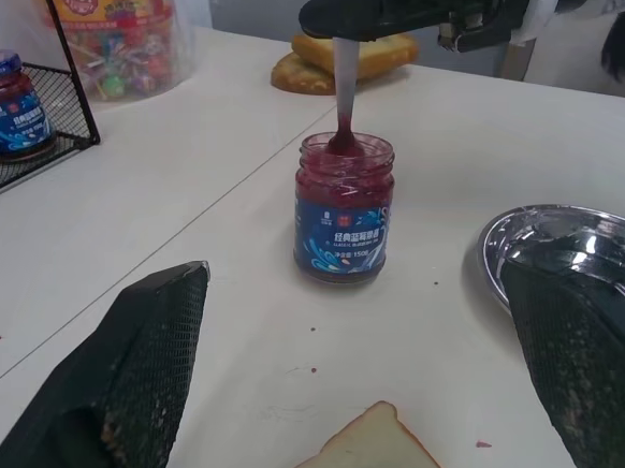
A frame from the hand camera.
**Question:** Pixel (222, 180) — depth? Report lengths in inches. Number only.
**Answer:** 14.0

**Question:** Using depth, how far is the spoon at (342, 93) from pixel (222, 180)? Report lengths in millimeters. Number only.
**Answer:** 155

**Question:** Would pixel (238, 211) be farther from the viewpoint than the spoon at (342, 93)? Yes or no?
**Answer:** yes

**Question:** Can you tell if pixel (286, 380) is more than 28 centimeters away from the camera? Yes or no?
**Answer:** no

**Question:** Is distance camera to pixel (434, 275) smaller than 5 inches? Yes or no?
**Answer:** no

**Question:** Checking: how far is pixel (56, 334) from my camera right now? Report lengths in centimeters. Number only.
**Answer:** 23.2

